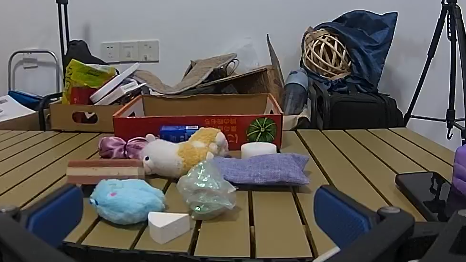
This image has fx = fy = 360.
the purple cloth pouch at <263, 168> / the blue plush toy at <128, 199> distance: 19 centimetres.
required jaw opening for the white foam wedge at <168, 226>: 3 centimetres.
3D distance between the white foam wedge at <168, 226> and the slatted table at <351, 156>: 39 centimetres.
